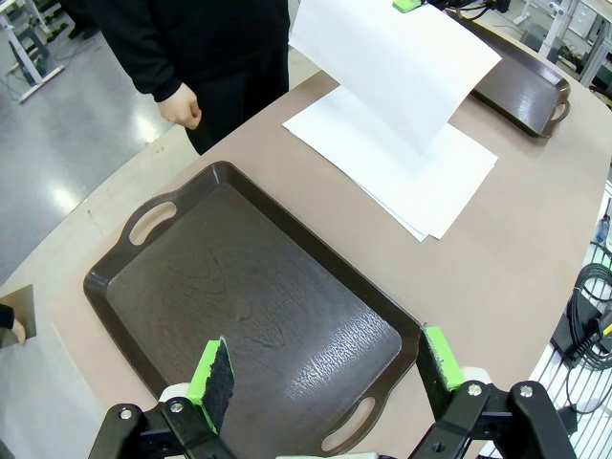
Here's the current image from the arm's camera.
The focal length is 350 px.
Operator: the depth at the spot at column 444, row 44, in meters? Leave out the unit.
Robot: 0.374
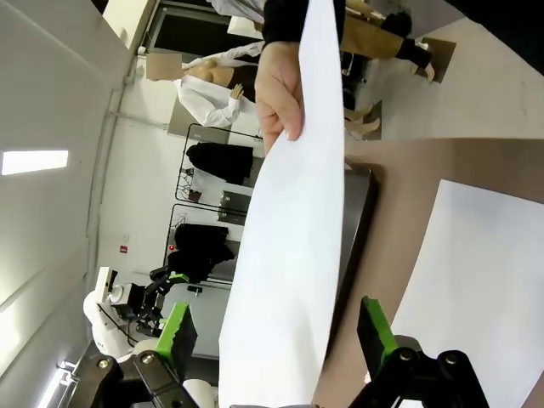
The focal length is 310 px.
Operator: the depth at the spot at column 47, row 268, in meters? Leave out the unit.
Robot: 2.676
